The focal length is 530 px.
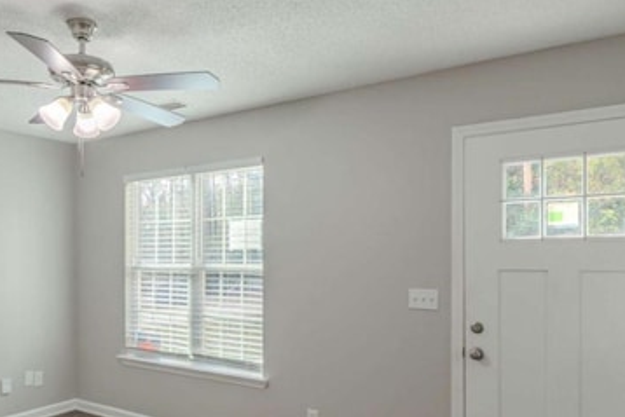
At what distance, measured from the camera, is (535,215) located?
2911 mm

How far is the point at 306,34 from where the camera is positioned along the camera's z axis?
8.82 ft

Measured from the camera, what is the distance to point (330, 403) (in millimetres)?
3375

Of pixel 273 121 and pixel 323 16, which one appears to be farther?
pixel 273 121

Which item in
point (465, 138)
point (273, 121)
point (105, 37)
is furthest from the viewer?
point (273, 121)

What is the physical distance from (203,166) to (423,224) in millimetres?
1785

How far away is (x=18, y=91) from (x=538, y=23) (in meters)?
3.00

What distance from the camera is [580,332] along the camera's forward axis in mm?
2741

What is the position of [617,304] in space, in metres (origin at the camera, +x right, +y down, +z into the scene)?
(1.46, 0.48, 2.68)

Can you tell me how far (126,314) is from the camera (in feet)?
14.5

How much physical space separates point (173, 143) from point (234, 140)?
0.64 meters

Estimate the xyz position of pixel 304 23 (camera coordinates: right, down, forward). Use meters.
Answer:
(-0.05, -0.84, 2.57)

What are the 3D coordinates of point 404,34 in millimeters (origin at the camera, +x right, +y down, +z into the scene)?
(427, -828, 2741)

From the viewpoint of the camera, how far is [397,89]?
11.0ft

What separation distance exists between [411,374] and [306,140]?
167 centimetres

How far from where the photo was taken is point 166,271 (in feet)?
13.9

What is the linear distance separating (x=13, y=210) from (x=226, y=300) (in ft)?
6.75

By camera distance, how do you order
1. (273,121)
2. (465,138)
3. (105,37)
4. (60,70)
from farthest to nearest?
1. (273,121)
2. (465,138)
3. (105,37)
4. (60,70)

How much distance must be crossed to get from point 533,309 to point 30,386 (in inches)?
158

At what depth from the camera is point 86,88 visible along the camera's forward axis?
2305mm

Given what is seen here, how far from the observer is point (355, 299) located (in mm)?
3370

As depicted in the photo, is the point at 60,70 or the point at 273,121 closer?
the point at 60,70
